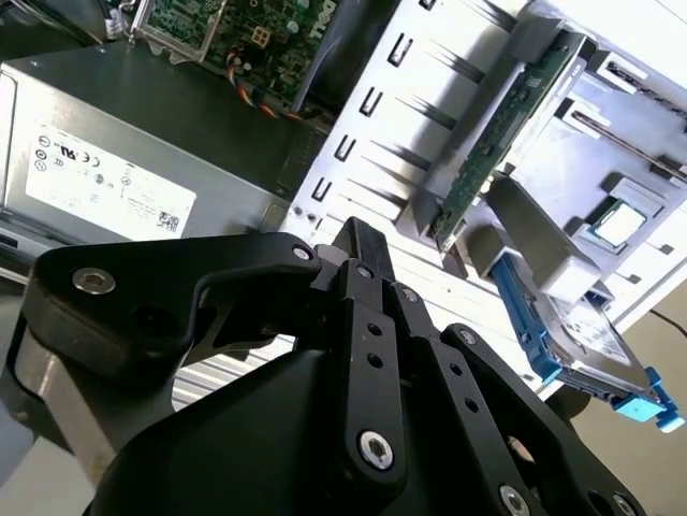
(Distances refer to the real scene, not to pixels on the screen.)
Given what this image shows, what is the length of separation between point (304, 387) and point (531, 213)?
28.0 cm

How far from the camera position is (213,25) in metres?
0.282

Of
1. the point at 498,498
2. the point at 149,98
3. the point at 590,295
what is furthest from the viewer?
the point at 590,295

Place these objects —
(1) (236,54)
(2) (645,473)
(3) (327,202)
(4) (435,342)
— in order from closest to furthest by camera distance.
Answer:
(4) (435,342) < (3) (327,202) < (1) (236,54) < (2) (645,473)

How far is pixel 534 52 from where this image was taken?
28.3cm

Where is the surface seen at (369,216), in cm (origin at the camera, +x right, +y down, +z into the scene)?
(2.5, -3.7, 38.9)

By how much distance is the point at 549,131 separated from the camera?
339 millimetres

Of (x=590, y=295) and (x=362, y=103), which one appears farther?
(x=590, y=295)

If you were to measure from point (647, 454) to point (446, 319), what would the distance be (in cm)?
209.3

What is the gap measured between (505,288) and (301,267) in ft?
0.898

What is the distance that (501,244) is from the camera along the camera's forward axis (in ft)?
1.177

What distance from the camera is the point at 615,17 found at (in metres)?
0.301

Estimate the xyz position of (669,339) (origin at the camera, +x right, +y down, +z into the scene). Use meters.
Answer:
(1.189, 0.298, 1.528)

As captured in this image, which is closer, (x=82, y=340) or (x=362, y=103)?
(x=82, y=340)

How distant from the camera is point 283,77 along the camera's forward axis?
0.312 metres

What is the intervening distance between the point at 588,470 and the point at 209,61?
0.309 m

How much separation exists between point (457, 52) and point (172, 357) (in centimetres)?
32.1

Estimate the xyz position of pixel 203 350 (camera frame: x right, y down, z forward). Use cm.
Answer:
(-3.0, 2.0, 9.2)

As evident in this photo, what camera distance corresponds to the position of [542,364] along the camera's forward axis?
27.2 cm

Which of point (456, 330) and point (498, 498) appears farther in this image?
point (456, 330)

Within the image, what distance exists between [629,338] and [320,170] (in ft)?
5.692

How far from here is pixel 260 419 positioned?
67 millimetres

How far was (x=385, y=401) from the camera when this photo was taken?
7.2 cm
